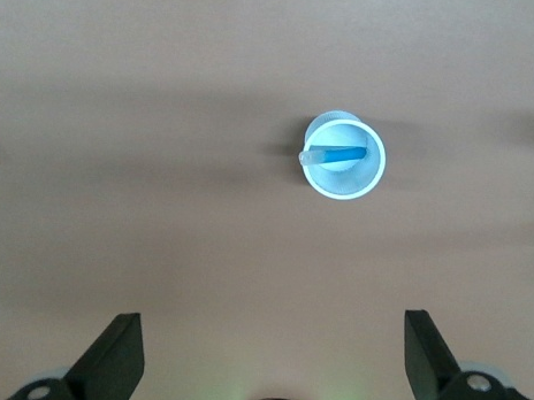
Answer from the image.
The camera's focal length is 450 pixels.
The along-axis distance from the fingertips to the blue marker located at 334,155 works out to 40.2 cm.
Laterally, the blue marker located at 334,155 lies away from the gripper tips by 5.4 cm to the right.
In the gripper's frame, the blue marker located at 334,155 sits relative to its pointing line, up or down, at 1.5 cm up.
